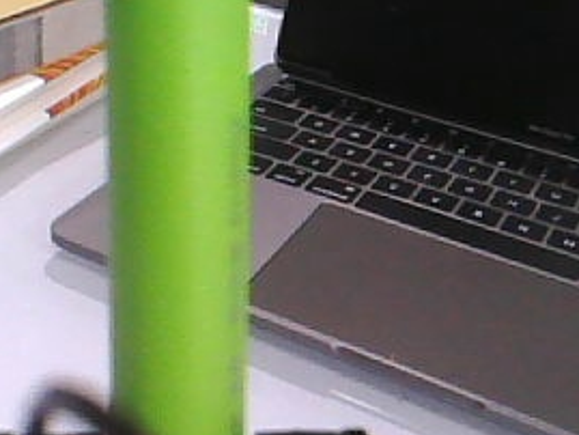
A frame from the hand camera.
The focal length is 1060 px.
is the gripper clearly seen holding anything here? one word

unclear

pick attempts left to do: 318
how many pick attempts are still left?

318 pick attempts

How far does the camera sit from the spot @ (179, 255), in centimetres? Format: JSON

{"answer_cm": 10.3}

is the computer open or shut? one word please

open

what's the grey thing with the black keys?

a laptop

